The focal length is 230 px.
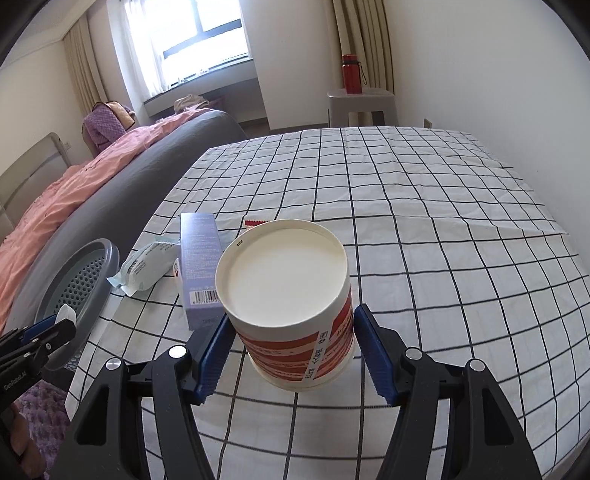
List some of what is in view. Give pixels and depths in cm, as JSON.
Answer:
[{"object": "red-and-white paper cup", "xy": [296, 317], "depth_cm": 7.5}]

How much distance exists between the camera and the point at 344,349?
4.19 inches

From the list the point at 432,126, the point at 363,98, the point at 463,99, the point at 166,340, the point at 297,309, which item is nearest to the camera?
the point at 297,309

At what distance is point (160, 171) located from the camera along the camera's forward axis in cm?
65.5

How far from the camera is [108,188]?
516mm

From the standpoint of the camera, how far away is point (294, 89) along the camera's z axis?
5.342 feet

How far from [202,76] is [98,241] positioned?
222.4 centimetres

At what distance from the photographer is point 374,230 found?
0.796ft

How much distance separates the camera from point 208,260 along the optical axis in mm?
206

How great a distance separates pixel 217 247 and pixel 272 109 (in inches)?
75.94

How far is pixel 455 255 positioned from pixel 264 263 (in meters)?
0.206

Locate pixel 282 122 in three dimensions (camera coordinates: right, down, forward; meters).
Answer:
(-0.112, -1.034, 1.864)

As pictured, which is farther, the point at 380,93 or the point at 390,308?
the point at 380,93

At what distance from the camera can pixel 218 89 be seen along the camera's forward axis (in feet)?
6.565

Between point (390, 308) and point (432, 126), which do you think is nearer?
point (390, 308)

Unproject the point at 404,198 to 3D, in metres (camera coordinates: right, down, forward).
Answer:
(0.140, -0.054, 0.273)

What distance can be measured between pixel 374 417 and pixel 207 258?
19.3cm

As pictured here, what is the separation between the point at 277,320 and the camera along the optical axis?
7.5 cm
